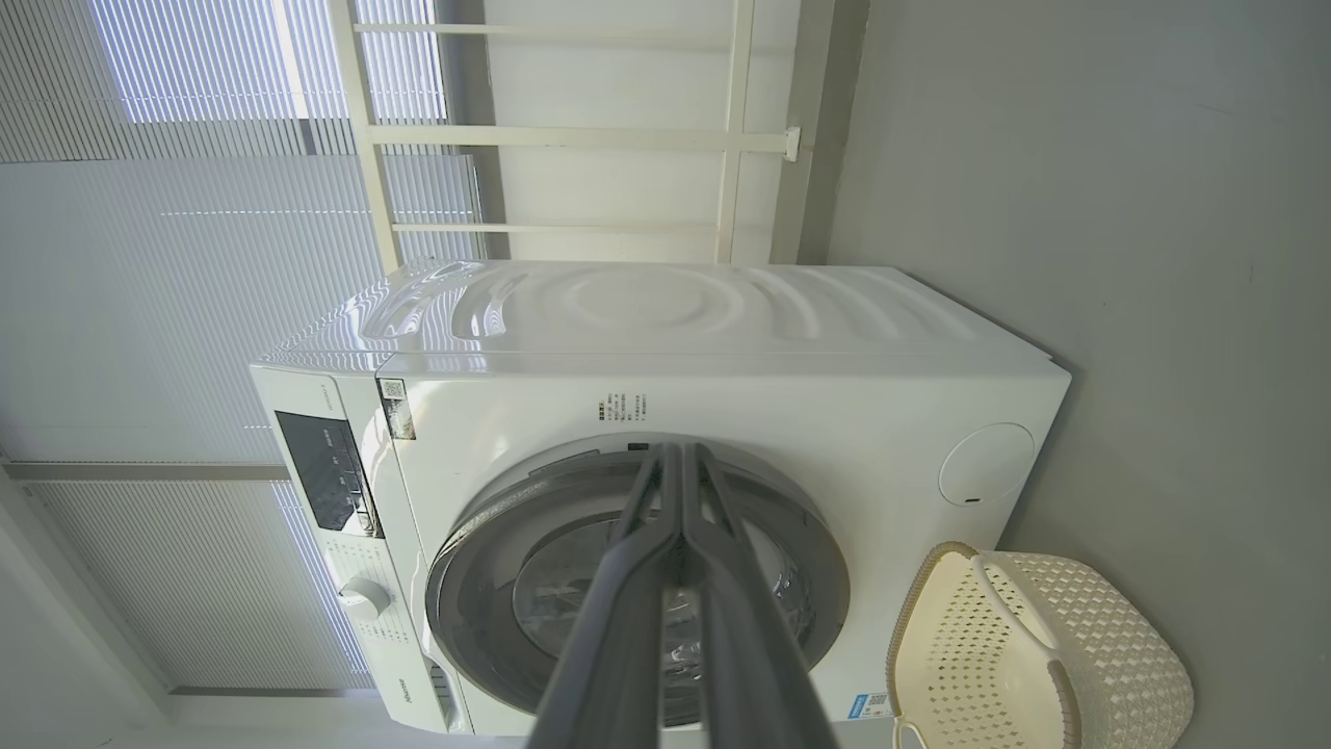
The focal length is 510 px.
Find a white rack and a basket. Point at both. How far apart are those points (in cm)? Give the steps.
White rack: pixel (732, 141), depth: about 108.5 cm
Basket: pixel (1061, 674), depth: about 34.3 cm
Gap across the image: about 71.3 cm
Depth gap = 108.5 - 34.3 = 74.2 cm
Distance = sqrt(gap across the image^2 + depth gap^2) = sqrt(71.3^2 + 74.2^2) = 102.9 cm
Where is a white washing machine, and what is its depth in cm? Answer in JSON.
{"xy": [473, 398], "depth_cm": 46.0}
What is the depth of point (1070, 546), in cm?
51.9
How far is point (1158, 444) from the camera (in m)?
0.431
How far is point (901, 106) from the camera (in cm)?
84.5
